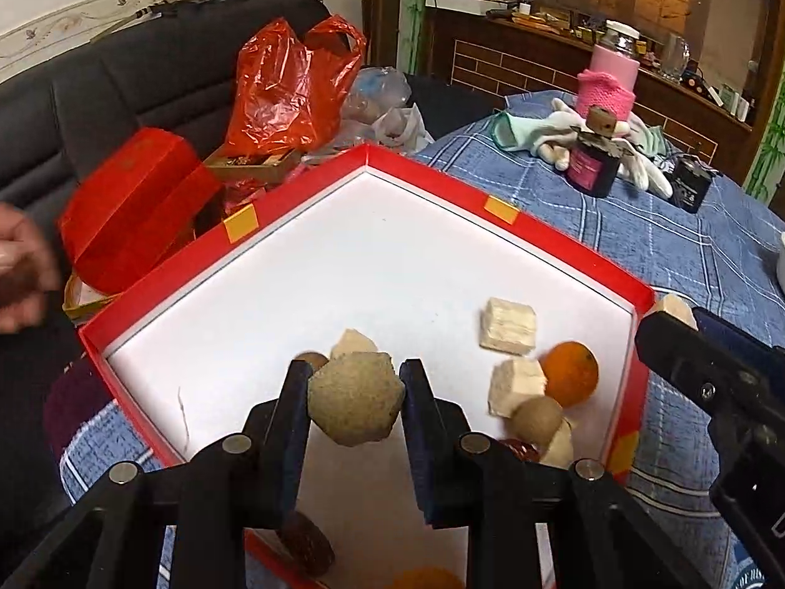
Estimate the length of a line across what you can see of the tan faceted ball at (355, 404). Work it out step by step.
Actual span: about 2.7 cm
Edge pixels: (355, 351), (355, 445)
Apparent span = 445 - 351 = 94 px
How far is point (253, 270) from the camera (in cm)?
23.9
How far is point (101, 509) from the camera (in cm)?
5.2
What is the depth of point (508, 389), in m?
0.164
